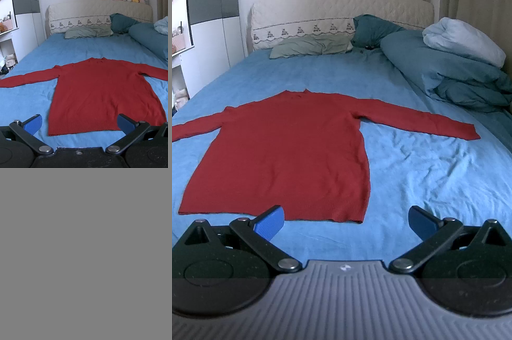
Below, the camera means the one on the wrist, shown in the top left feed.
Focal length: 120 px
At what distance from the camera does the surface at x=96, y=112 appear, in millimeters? It's 412 millimeters away.
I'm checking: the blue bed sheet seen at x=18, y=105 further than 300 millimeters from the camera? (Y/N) Y
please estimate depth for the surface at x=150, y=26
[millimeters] I'd estimate 1062 millimeters.
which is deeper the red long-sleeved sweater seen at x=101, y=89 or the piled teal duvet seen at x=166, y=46 The piled teal duvet.
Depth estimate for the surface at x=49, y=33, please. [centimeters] I'd estimate 195.0 centimeters.
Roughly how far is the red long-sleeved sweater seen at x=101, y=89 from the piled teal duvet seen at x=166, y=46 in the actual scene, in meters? About 0.653 meters.
